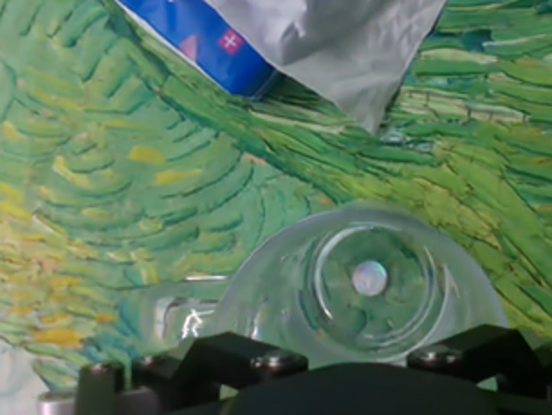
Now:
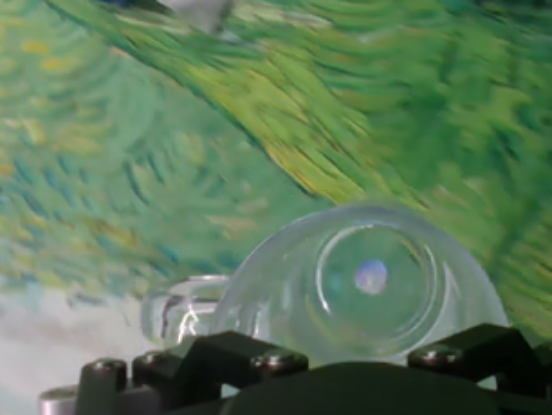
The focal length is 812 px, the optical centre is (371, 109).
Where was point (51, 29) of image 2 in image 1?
[166, 131]
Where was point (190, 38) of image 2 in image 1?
[344, 139]
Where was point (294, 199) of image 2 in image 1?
hidden
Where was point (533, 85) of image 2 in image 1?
out of view
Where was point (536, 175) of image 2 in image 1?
out of view
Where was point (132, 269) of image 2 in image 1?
out of view
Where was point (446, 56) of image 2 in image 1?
out of view
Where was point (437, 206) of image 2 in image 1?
out of view
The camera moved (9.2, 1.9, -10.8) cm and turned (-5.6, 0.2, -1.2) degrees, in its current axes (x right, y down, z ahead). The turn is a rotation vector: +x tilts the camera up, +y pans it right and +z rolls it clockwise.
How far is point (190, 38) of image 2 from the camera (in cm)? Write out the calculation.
Match in image 1: (344, 139)
Lens distortion: small
Without the rotation = (344, 139) rotated by (5.6, -0.2, 1.2) degrees = (341, 59)
Parallax in x = 341 - 190 = 151 px
Pixels from centre = 341 - 371 = -30 px
Depth = (focal length · move right - pixels from centre · move ahead) / parallax = (812 · 9.2 - (-30) · (-10.8)) / 151 = (7470.4 - 324) / 151 = 7146.4 / 151 = 47.3 cm
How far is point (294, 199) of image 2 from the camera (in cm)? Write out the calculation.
Match in image 1: hidden, so can't triangulate
Depth by eye ≈ 48.0 cm
